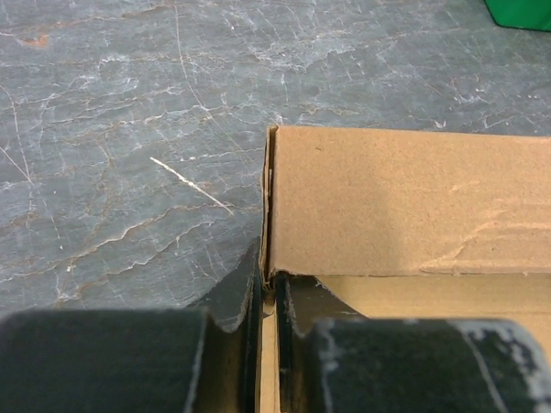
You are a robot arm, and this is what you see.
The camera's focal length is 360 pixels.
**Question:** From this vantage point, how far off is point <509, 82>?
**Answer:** The distance between the lens and point <509, 82> is 36 cm.

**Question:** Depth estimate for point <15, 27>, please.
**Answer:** Point <15, 27> lies at roughly 27 cm from the camera.

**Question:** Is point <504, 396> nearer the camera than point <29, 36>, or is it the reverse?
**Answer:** Out of point <504, 396> and point <29, 36>, closest to the camera is point <504, 396>.

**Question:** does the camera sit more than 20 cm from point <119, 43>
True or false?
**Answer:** true

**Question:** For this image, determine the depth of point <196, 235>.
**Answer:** In this image, the depth of point <196, 235> is roughly 23 cm.

